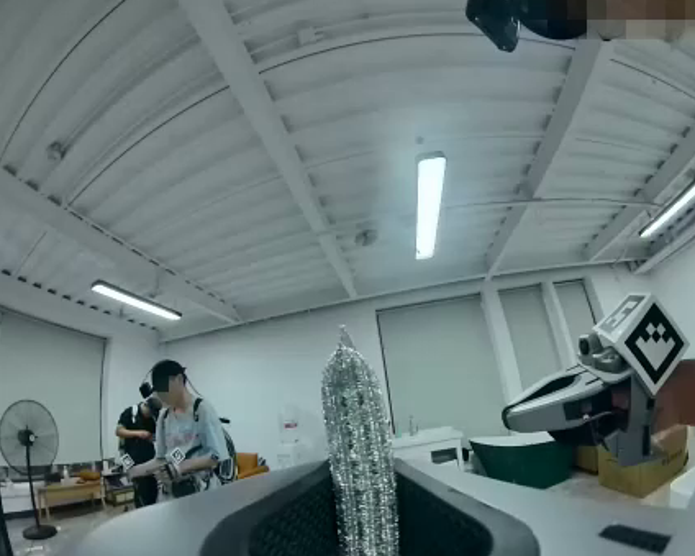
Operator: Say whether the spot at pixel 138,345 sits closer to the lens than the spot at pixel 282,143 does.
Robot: no
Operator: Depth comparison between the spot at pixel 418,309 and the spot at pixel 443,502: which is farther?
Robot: spot at pixel 418,309
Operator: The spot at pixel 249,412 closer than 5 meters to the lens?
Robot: yes
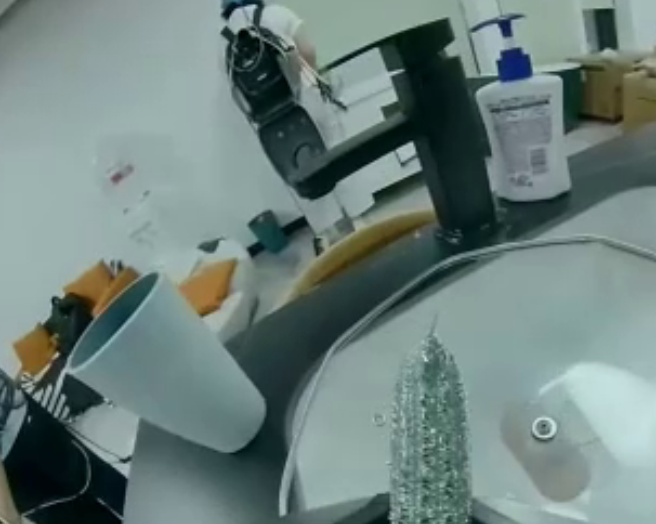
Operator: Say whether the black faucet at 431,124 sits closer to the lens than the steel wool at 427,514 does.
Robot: no
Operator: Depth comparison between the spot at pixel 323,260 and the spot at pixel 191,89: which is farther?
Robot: spot at pixel 191,89
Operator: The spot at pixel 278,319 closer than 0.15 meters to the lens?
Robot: no
